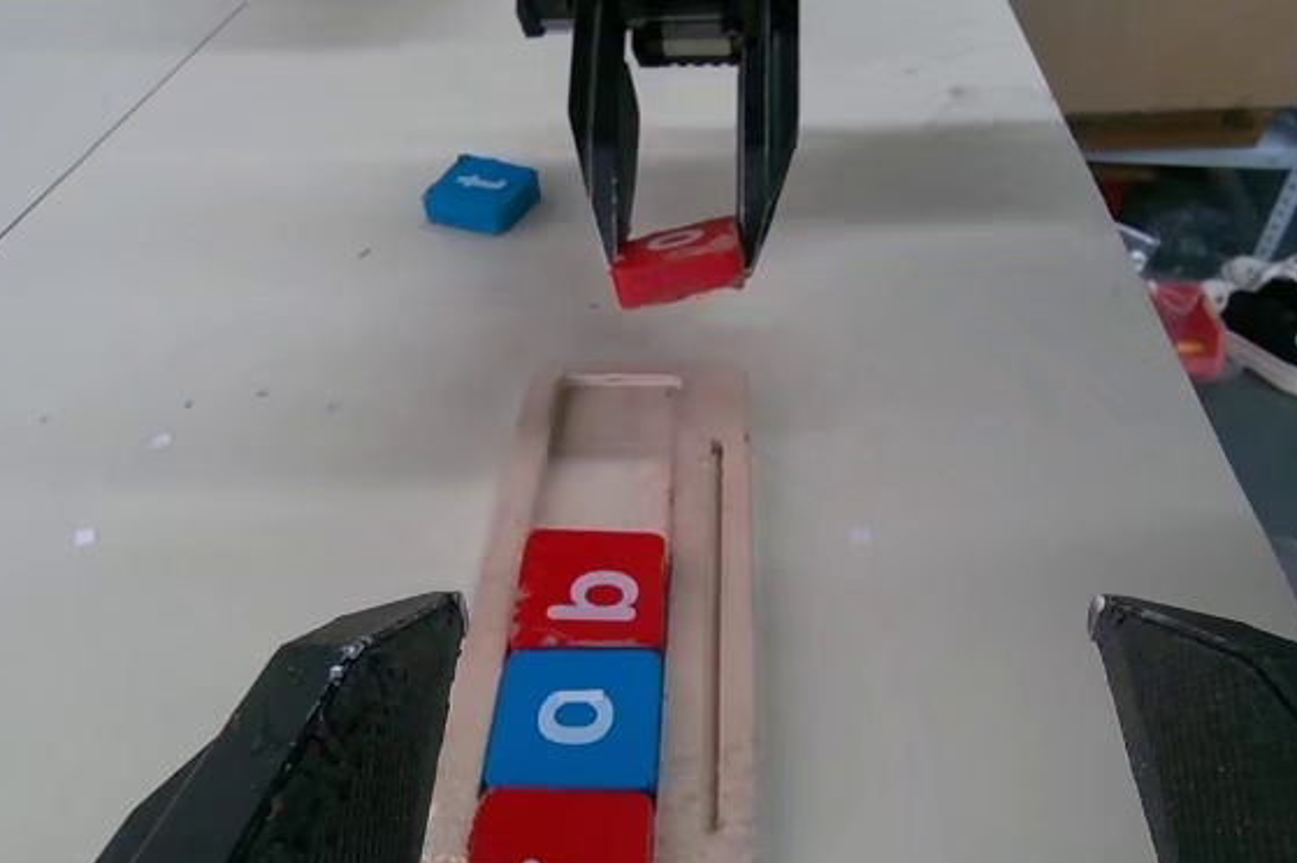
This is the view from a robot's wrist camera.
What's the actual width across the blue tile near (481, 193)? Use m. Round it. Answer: 0.03 metres
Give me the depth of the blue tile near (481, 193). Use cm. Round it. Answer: 30 centimetres
